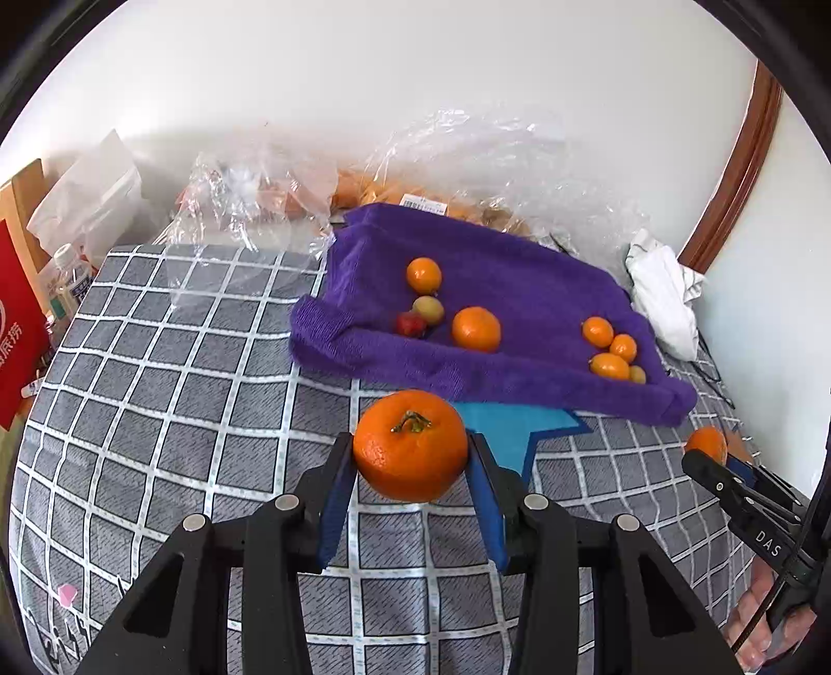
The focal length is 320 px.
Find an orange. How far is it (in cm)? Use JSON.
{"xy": [411, 439], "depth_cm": 10.0}
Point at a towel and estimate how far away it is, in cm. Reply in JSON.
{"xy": [540, 294], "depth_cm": 34.3}
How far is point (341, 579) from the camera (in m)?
0.134
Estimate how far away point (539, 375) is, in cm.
21.9
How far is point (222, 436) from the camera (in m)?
0.169
